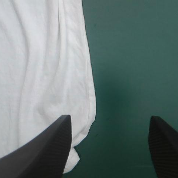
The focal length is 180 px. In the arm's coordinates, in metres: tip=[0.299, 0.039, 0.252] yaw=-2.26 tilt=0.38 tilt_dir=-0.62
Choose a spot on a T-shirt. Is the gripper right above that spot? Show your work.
T-shirt: pixel (38, 74)
Spot straight below the gripper: (111, 102)
Gap right in the image ≈ -0.110 m
Gap up in the image ≈ 0.042 m
Image right, in the arm's axes = (cos(yaw), sin(yaw)) = (cos(-2.26), sin(-2.26)) = (-0.636, -0.772)
Image up, in the arm's axes = (-sin(yaw), cos(yaw)) = (0.772, -0.636)
Move = gap right × image right + gap up × image up = -0.110 × (-0.636, -0.772) + 0.042 × (0.772, -0.636) = (0.102, 0.058) m
New position = tip + move = (0.299, 0.039) + (0.102, 0.058) = (0.401, 0.097) m
Distance to move = √(0.102² + 0.058²) = 0.117 m
Lined up (within 0.02 m)? 0.117 ≥ 0.02, so no
